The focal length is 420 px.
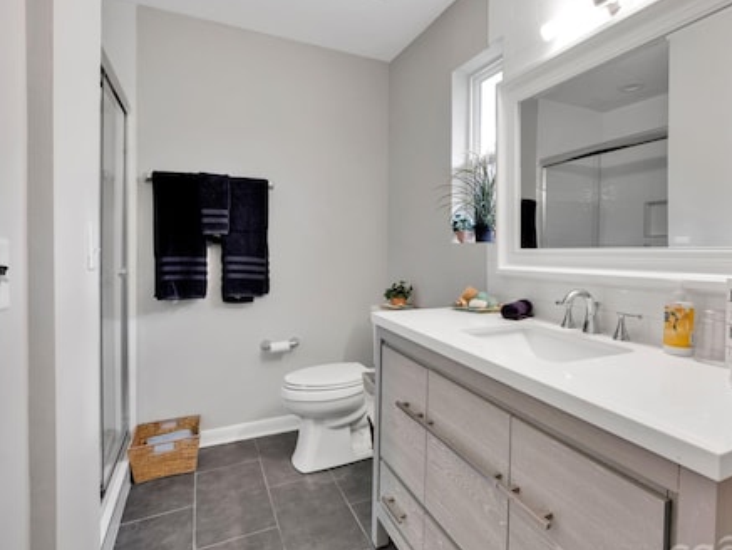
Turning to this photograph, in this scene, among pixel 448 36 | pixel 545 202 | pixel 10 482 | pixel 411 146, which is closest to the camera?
pixel 10 482

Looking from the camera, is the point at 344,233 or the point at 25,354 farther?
the point at 344,233

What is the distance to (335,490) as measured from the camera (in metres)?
2.04

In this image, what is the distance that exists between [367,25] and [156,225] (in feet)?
5.31

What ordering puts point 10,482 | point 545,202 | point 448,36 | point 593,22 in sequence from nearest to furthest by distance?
point 10,482
point 593,22
point 545,202
point 448,36

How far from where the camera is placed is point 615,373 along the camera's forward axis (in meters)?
0.84

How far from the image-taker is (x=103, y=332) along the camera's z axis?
1891mm

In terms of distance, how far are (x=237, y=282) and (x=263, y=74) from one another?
1250 millimetres

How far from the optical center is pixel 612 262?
124 cm

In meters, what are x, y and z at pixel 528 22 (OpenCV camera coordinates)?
(0.65, -1.01, 1.52)

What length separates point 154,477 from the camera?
2.27m

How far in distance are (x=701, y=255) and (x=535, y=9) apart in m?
1.14

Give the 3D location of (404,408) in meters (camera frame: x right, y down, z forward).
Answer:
(0.14, 0.42, 1.38)

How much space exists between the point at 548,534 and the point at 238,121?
2.48 m

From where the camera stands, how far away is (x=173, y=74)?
7.95 ft

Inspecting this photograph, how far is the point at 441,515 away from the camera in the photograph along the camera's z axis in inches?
47.2

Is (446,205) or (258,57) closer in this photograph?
(446,205)

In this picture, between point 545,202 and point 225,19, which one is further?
point 225,19

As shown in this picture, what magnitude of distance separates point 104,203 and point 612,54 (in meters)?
1.99

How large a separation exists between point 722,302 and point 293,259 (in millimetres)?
2233

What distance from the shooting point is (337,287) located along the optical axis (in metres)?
2.83

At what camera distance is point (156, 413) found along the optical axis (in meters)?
2.53

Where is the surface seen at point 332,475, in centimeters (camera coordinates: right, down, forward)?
(-13, 96, 217)
